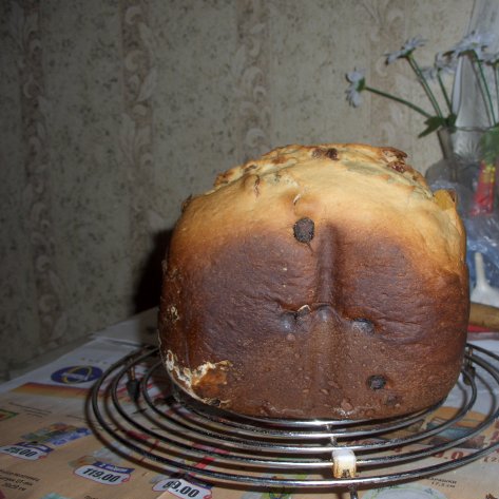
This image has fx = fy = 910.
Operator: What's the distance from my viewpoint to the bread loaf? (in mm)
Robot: 524 millimetres
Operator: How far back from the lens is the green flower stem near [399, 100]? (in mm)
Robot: 867 millimetres
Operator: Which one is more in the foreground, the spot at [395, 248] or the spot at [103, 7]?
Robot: the spot at [395, 248]
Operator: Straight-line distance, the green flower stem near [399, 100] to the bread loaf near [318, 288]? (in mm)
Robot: 388 millimetres
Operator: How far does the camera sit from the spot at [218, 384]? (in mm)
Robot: 526 millimetres
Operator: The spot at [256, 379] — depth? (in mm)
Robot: 526 millimetres
